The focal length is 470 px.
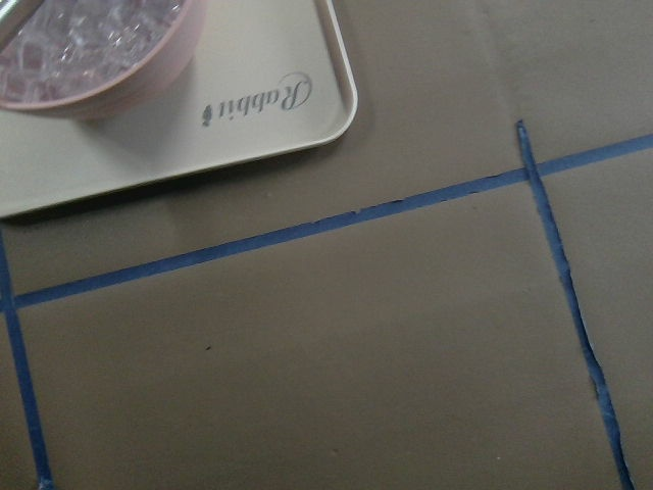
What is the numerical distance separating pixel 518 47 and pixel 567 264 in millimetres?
157

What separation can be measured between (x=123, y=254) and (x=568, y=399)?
33.2 centimetres

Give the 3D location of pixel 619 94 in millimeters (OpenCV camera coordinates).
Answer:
(207, -108, 334)

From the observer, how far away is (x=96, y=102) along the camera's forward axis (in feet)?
0.956

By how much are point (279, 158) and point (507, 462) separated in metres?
0.269

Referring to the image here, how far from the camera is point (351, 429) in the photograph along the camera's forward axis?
0.337m

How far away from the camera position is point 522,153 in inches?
13.20

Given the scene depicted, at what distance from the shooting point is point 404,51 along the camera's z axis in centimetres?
33.5

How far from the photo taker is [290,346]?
0.338 metres

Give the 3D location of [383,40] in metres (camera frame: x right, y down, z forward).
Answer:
(0.040, -0.147, 0.335)

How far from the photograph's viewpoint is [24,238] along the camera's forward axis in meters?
0.344

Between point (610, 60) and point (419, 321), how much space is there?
0.750 feet

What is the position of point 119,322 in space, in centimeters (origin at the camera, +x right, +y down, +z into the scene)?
(-14.9, 5.3, 34.1)

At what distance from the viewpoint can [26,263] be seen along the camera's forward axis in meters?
0.343

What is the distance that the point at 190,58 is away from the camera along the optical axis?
33.6cm

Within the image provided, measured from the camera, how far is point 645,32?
0.334 m

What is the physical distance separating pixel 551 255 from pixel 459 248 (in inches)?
2.54

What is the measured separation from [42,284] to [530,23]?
1.294ft
